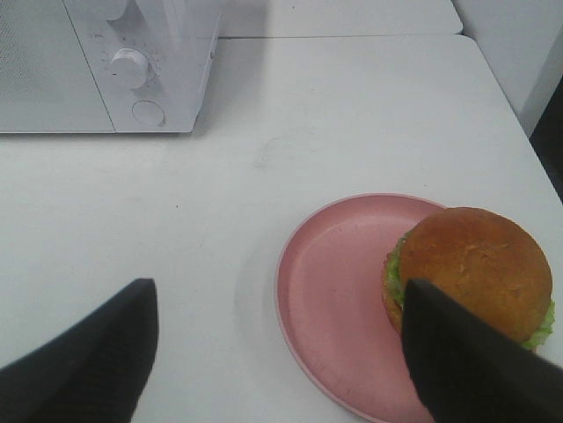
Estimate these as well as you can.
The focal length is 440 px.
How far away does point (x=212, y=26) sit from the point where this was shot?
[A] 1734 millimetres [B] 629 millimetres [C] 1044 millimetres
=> [B]
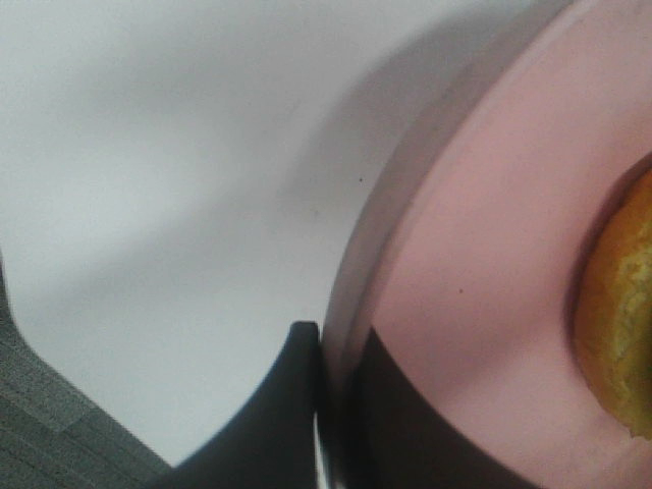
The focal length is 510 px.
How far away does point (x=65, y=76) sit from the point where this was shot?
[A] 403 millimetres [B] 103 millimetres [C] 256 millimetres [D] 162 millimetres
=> [D]
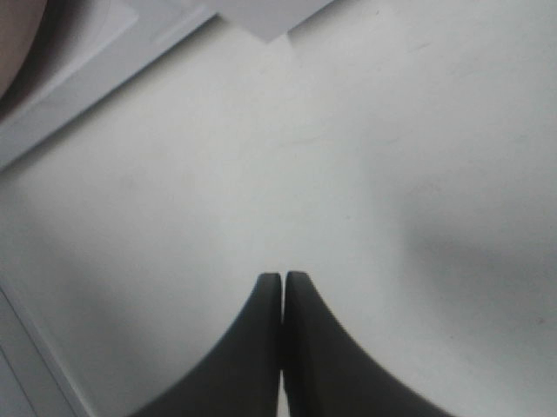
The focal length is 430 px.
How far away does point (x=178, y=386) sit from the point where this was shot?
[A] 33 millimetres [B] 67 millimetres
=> [B]
